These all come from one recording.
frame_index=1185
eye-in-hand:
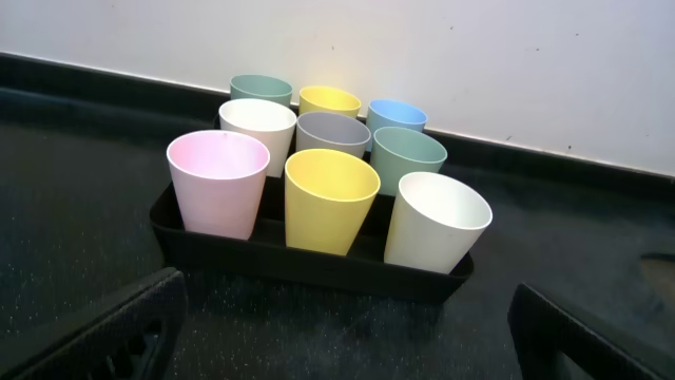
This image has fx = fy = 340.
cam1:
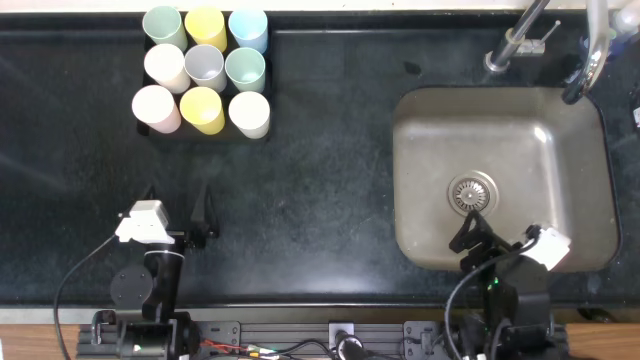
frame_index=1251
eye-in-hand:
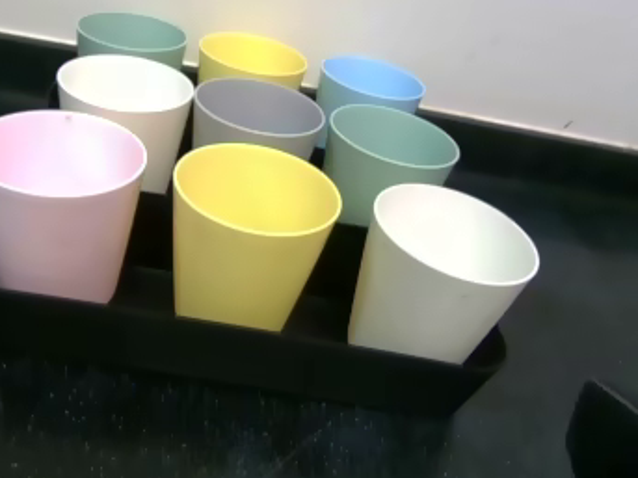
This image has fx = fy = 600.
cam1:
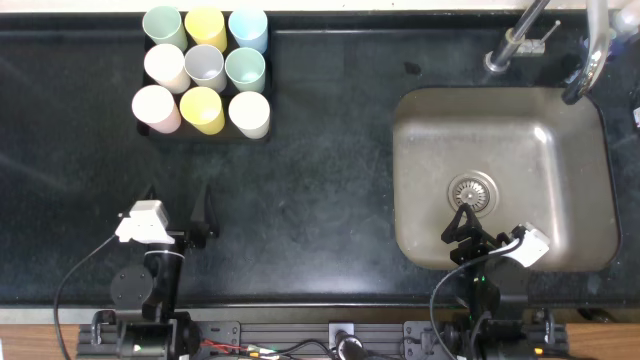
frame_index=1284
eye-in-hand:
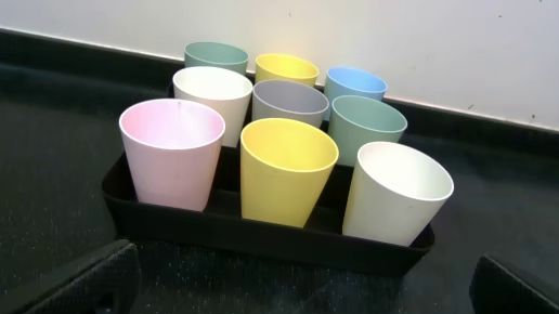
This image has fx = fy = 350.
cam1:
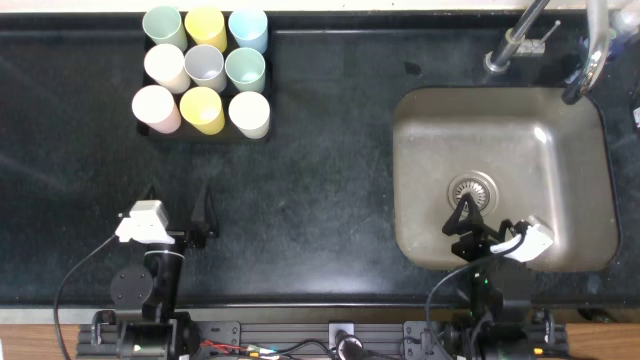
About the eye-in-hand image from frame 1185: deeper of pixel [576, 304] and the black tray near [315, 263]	pixel [576, 304]
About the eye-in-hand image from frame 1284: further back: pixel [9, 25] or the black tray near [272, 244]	pixel [9, 25]
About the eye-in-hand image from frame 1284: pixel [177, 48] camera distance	19 in
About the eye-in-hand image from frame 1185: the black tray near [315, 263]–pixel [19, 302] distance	8 in
